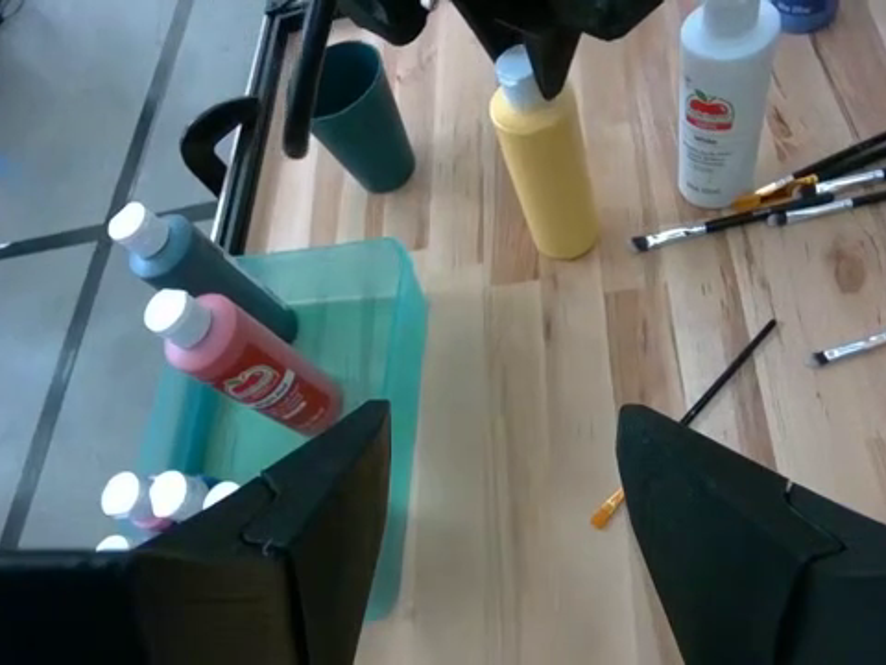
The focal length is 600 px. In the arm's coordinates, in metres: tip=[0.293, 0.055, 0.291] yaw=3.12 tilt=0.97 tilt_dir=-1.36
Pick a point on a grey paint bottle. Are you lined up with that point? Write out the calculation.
Grey paint bottle: at (178, 259)
Going straight down, the gripper lands at: (638, 634)
Error right in the image ≈ -0.237 m
Error up in the image ≈ 0.206 m
Image right, in the arm's axes = (cos(yaw), sin(yaw)) = (cos(3.12), sin(3.12)) = (-1.000, 0.022)
Image up, in the arm's axes = (-sin(yaw), cos(yaw)) = (-0.022, -1.000)
Move = error right × image right + error up × image up = -0.237 × (-1.000, 0.022) + 0.206 × (-0.022, -1.000) = (0.232, -0.211) m
Goal = tip + move = (0.293, 0.055) + (0.232, -0.211) = (0.525, -0.156) m
Length of the move = √(0.232² + (-0.211)²) = 0.314 m
Lined up (within 0.02 m)? 0.314 ≥ 0.02, so no
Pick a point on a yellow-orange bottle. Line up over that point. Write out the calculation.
Yellow-orange bottle: at (538, 130)
Going straight down, the gripper lands at: (638, 634)
Error right in the image ≈ -0.001 m
Error up in the image ≈ 0.231 m
Image right, in the arm's axes = (cos(yaw), sin(yaw)) = (cos(3.12), sin(3.12)) = (-1.000, 0.022)
Image up, in the arm's axes = (-sin(yaw), cos(yaw)) = (-0.022, -1.000)
Move = error right × image right + error up × image up = -0.001 × (-1.000, 0.022) + 0.231 × (-0.022, -1.000) = (-0.004, -0.231) m
Goal = tip + move = (0.293, 0.055) + (-0.004, -0.231) = (0.289, -0.176) m
Length of the move = √((-0.004)² + (-0.231)²) = 0.231 m
Lined up before the move (within 0.02 m)? 0.231 ≥ 0.02, so no
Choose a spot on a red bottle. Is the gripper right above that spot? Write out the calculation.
Red bottle: at (222, 348)
Going straight down, the gripper lands at: (638, 634)
Error right in the image ≈ -0.190 m
Error up in the image ≈ 0.135 m
Image right, in the arm's axes = (cos(yaw), sin(yaw)) = (cos(3.12), sin(3.12)) = (-1.000, 0.022)
Image up, in the arm's axes = (-sin(yaw), cos(yaw)) = (-0.022, -1.000)
Move = error right × image right + error up × image up = -0.190 × (-1.000, 0.022) + 0.135 × (-0.022, -1.000) = (0.187, -0.139) m
Goal = tip + move = (0.293, 0.055) + (0.187, -0.139) = (0.480, -0.084) m
Length of the move = √(0.187² + (-0.139)²) = 0.233 m
Lined up (within 0.02 m)? 0.233 ≥ 0.02, so no
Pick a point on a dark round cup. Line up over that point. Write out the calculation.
Dark round cup: at (359, 128)
Going straight down, the gripper lands at: (638, 634)
Error right in the image ≈ -0.139 m
Error up in the image ≈ 0.339 m
Image right, in the arm's axes = (cos(yaw), sin(yaw)) = (cos(3.12), sin(3.12)) = (-1.000, 0.022)
Image up, in the arm's axes = (-sin(yaw), cos(yaw)) = (-0.022, -1.000)
Move = error right × image right + error up × image up = -0.139 × (-1.000, 0.022) + 0.339 × (-0.022, -1.000) = (0.132, -0.342) m
Goal = tip + move = (0.293, 0.055) + (0.132, -0.342) = (0.425, -0.287) m
Length of the move = √(0.132² + (-0.342)²) = 0.367 m
Lined up before the move (within 0.02 m)? 0.367 ≥ 0.02, so no
